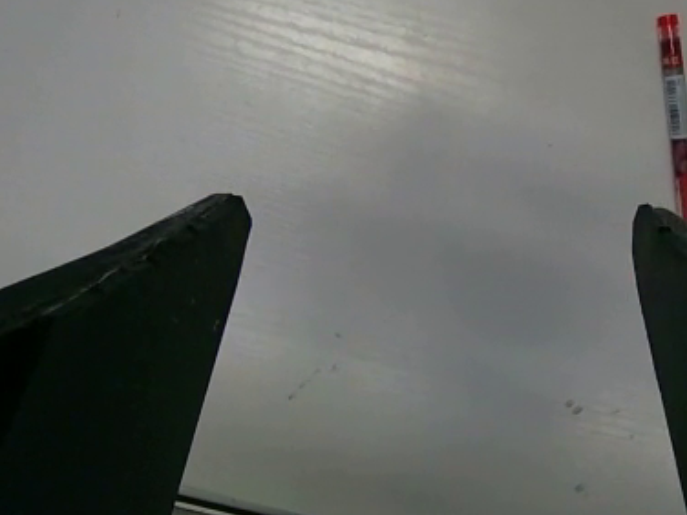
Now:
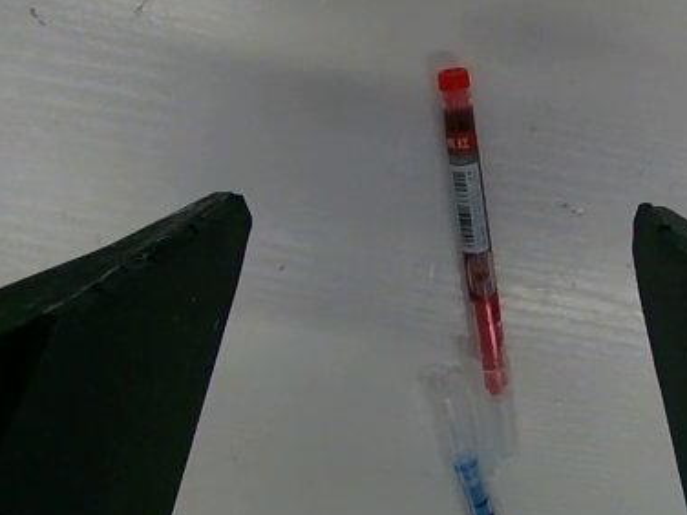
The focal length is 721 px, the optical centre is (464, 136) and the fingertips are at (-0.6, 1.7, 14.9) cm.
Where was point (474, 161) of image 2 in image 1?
[681, 73]
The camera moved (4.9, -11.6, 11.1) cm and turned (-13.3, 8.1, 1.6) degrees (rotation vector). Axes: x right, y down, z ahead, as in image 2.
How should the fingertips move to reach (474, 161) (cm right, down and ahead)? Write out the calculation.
Match in image 1: (681, 73)
Lens distortion: small
With the camera's turn undone = (681, 73) rotated by (13.3, -8.1, -1.6) degrees = (577, -102)
Shift in y = -102 − 161 = -263 px
Pixels from centre = -102 − 136 = -238 px
Depth = (focal length × move down − pixels from centre × move ahead) ÷ shift = (721 × (-11.6) − (-238) × 11.1) ÷ (-263) = (-8363.6 − (-2641.8)) ÷ (-263) = -5721.8 ÷ (-263) = 21.8 cm
Right of the camera = (x − centre x) × depth ÷ focal length = (474 − 464) × 21.8 ÷ 721 = 0.3 cm
Down from the camera = (y − centre y) × depth ÷ focal length = (161 − 136) × 21.8 ÷ 721 = 0.8 cm
From the fingertips = (right, down, depth) − fingertips = (0.3, 0.8, 21.8) − (-0.6, 1.7, 14.9) = (0.9, -0.9, 6.9) cm
If I closed now, would that point be between the fingertips? no
